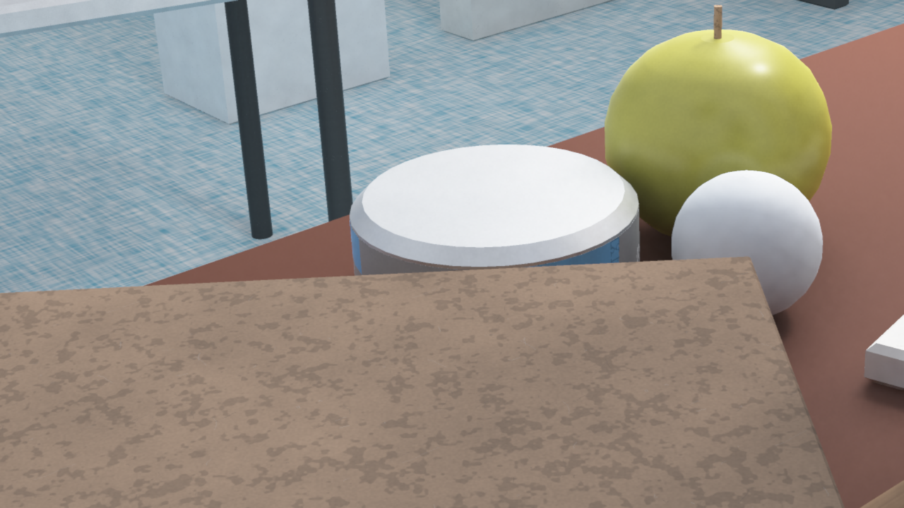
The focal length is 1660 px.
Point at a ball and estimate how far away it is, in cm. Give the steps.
Pixel: (754, 231)
Edge pixels: (688, 197), (818, 269)
Apparent size = √((818 − 688)² + (269 − 197)²) = 149 px
True size ≈ 4.1 cm
Distance from the camera = focal length × true size / apparent size = 1660 × 4.1 / 149 = 45.7 cm
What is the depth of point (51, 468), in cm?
33.4
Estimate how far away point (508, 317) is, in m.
0.383
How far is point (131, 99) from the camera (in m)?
2.698
